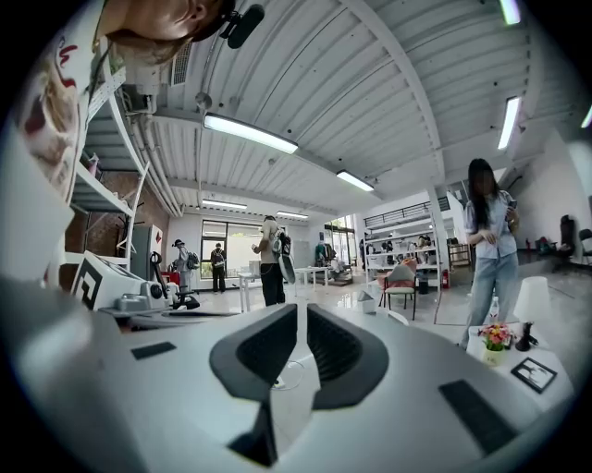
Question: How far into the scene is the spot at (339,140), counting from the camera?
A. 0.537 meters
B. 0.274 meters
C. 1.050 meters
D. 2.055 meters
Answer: D.

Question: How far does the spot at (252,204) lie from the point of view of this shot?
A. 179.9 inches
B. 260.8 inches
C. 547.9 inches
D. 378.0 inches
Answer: A.

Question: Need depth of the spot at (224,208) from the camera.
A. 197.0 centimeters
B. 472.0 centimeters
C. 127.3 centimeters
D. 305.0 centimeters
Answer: B.

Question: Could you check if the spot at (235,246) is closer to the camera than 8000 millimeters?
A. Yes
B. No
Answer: A.

